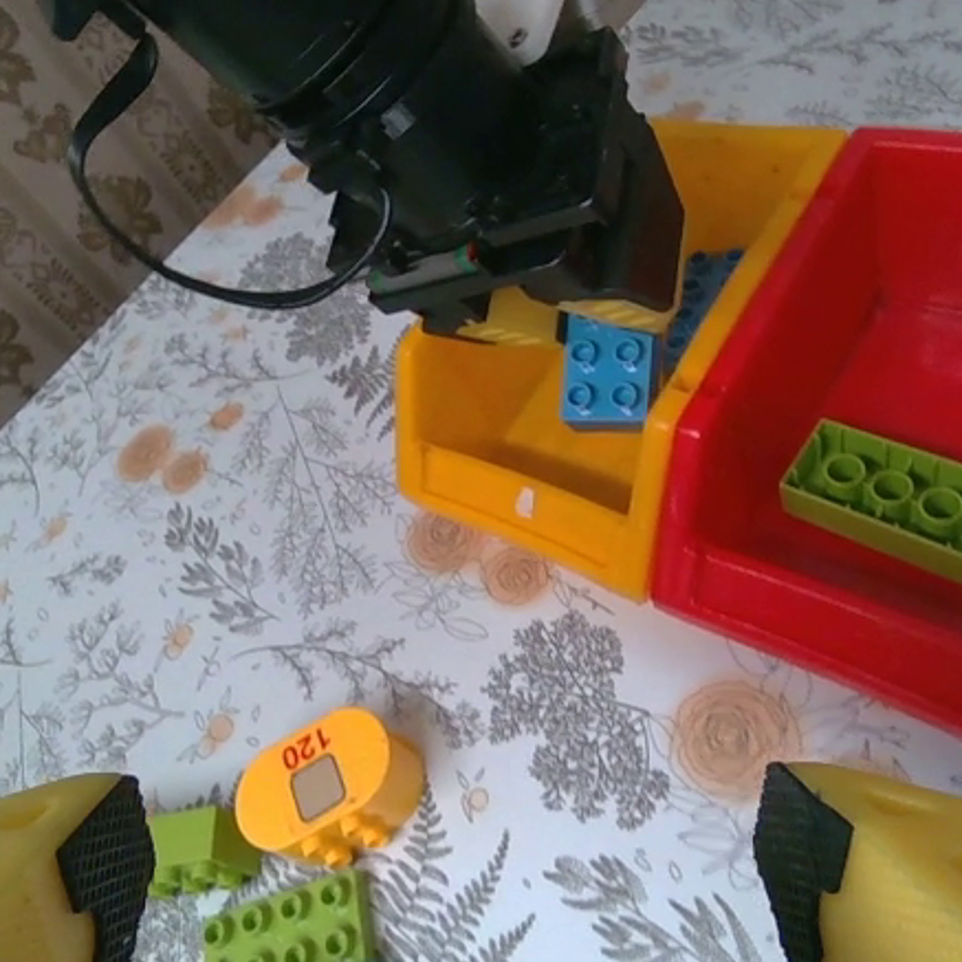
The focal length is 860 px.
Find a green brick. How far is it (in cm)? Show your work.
Pixel: (927, 509)
Opposite edges: (873, 546), (912, 448)
Size in the image = √((912 − 873)² + (546 − 448)²) = 105 px
Physical size ≈ 3.6 cm
Distance = focal length × physical size / size in the image = 860 × 3.6 / 105 = 29.5 cm
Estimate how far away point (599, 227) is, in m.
0.241
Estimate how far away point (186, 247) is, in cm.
61.5
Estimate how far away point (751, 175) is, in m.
0.336
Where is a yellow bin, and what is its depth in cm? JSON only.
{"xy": [496, 417], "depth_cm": 38.1}
